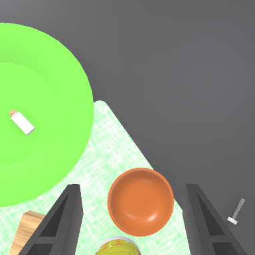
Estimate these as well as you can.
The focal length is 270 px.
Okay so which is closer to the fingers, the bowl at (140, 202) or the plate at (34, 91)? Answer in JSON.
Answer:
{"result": "bowl"}
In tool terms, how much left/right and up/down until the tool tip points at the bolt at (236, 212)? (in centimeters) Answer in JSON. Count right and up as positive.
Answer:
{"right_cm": 13.2, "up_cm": -19.2}
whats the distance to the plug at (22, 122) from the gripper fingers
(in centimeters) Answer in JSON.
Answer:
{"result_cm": 27.4}
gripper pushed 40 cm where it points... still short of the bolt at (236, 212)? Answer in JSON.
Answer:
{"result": false}
